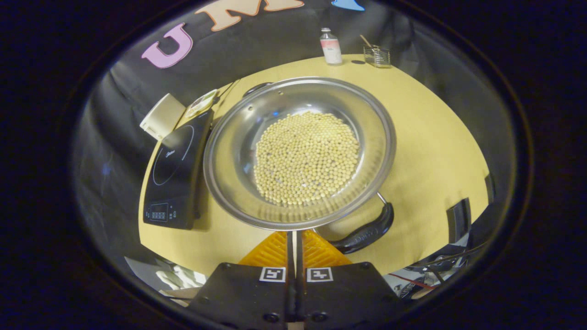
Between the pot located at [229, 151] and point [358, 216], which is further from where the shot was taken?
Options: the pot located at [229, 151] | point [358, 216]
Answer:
the pot located at [229, 151]
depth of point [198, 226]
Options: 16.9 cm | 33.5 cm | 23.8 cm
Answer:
23.8 cm
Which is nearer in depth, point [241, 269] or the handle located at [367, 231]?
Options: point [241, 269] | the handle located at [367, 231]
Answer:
point [241, 269]
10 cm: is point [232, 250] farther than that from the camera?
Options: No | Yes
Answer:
Yes
